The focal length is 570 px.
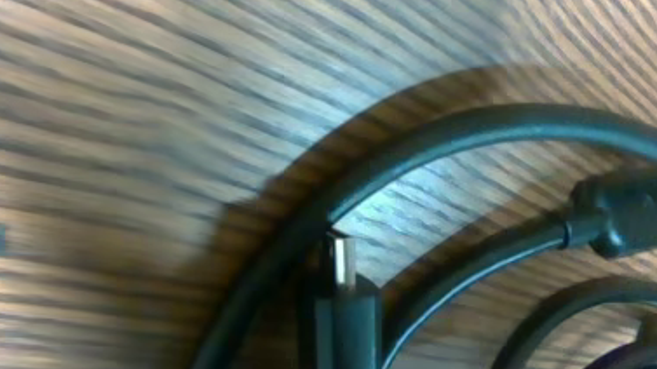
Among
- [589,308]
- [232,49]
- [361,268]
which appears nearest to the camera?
[232,49]

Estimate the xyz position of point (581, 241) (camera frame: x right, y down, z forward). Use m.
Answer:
(0.047, 0.011, 0.104)

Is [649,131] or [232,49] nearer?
[232,49]

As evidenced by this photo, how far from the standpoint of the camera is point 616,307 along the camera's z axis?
0.436 ft

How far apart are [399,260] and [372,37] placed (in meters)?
0.04

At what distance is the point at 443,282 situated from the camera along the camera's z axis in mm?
95

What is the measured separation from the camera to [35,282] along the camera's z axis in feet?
0.21

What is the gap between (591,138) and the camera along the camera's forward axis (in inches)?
3.68

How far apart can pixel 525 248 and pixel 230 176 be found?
0.06m

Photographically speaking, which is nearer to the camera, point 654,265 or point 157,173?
point 157,173

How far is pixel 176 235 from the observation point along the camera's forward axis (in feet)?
0.23

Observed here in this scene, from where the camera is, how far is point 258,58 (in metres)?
0.07

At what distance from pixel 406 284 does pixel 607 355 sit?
0.07 metres

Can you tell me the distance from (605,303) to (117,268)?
0.10m

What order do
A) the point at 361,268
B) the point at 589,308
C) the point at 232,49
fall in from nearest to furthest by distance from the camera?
1. the point at 232,49
2. the point at 361,268
3. the point at 589,308

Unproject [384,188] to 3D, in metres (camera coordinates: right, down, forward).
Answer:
(0.008, 0.001, 0.083)

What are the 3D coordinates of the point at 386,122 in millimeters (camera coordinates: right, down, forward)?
(8, -8, 79)

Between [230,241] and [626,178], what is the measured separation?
0.07 metres

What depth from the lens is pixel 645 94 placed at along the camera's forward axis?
104 millimetres

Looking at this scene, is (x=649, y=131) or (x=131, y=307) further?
(x=649, y=131)

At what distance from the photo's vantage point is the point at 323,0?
0.07m

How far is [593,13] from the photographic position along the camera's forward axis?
3.48 inches
